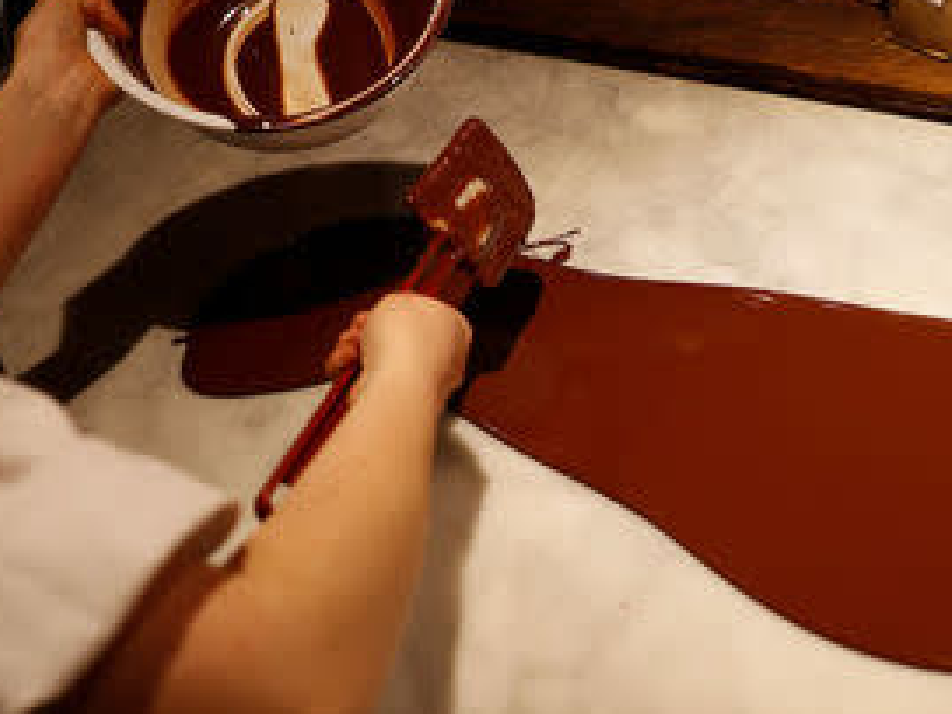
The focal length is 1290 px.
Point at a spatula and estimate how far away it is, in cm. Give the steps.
Position in the image: (449, 260)
Edges: (264, 516), (509, 155)
Span in the image = √((509 − 264)² + (516 − 155)²) = 436 px
Actual span ≈ 31.5 cm
Depth = focal length × actual span / span in the image = 1290 × 31.5 / 436 = 93.2 cm
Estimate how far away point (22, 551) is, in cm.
49.4
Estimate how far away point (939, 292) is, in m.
0.97
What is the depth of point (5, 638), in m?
0.49
